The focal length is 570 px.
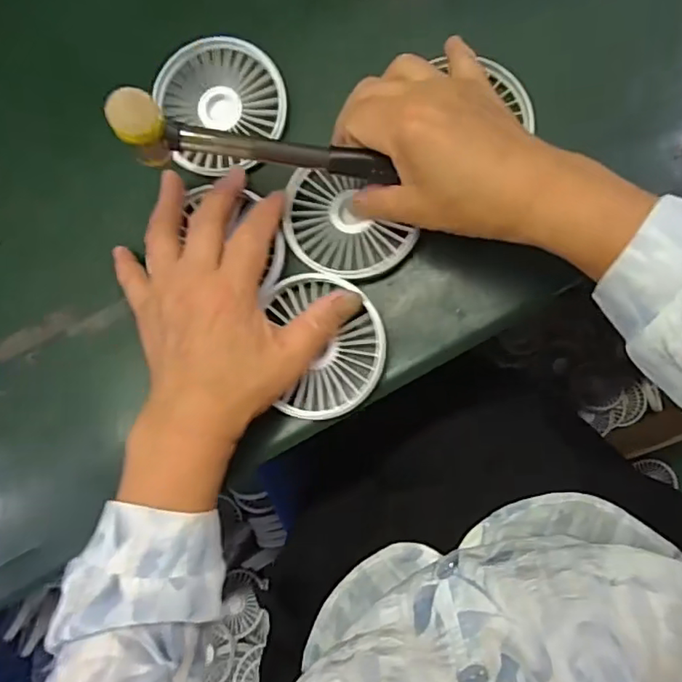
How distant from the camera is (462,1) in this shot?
1.212ft

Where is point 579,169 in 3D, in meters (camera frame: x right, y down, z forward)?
(0.117, -0.084, 0.270)

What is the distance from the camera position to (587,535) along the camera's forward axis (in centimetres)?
38.4

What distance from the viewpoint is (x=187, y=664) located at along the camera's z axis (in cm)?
32.3

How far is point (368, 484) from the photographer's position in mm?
507

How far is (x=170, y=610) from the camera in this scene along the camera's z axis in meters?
0.305

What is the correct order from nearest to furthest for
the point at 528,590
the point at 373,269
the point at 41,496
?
the point at 528,590 → the point at 373,269 → the point at 41,496

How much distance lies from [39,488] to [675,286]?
38.8 centimetres

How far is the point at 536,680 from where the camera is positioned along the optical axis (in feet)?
0.777

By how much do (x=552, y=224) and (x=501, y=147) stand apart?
45 mm

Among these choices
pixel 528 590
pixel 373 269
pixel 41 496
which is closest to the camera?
pixel 528 590

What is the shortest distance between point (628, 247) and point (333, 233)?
0.571 ft

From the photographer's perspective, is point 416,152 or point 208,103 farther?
point 208,103

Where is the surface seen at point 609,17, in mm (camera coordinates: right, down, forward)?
(171, -206, 351)

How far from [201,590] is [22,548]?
13.6cm

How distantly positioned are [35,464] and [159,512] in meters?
0.120

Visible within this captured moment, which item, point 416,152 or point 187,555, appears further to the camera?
point 187,555

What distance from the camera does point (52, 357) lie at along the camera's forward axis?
0.389 meters

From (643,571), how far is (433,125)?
0.784ft

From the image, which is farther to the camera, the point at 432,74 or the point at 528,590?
the point at 432,74

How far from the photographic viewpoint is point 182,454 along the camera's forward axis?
0.314 meters

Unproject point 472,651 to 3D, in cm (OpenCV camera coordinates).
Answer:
(6.5, 15.2, 27.7)

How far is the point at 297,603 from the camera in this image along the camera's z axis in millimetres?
456
